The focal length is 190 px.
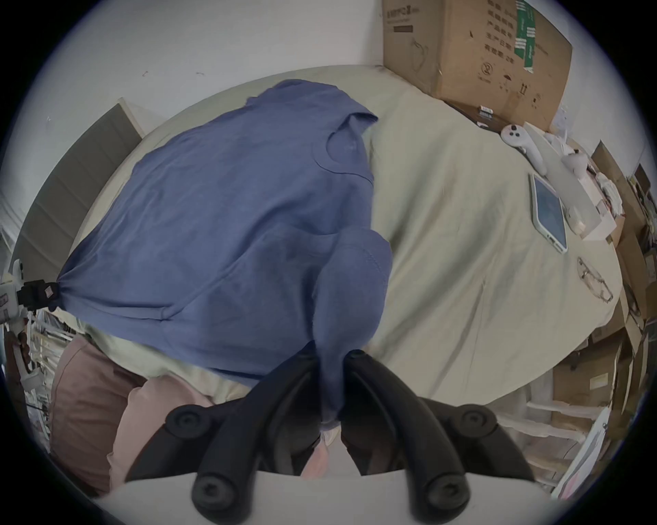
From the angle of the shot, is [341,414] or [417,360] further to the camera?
[417,360]

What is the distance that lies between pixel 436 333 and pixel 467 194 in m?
0.160

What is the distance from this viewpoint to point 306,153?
8.26 inches

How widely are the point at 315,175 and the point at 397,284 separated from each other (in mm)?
138

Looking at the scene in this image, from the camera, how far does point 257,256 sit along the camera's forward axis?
151 mm

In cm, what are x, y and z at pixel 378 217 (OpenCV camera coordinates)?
(4.7, -4.3, 17.5)

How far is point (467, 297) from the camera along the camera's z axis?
13.6 cm

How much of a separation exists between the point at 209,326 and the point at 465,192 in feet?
0.951

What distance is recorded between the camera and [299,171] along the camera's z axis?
19.6cm

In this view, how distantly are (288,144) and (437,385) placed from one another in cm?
30.6

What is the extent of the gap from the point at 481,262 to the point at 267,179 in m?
0.234

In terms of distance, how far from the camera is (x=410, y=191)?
0.607 ft

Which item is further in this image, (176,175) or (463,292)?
(176,175)

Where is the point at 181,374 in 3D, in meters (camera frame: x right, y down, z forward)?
(-0.131, 0.100, 0.121)

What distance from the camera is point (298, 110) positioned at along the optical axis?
255mm

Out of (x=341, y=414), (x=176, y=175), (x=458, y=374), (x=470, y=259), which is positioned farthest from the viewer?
(x=176, y=175)

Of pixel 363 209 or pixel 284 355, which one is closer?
pixel 284 355

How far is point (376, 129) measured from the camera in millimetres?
246

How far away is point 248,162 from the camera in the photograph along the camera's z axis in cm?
21.2

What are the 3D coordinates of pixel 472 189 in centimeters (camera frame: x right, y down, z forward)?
(17.4, -8.9, 18.1)

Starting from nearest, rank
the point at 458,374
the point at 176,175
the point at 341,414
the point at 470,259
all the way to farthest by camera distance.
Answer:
the point at 341,414 → the point at 458,374 → the point at 470,259 → the point at 176,175

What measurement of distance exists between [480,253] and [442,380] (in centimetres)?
12.0

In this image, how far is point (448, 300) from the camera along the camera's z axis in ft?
0.444
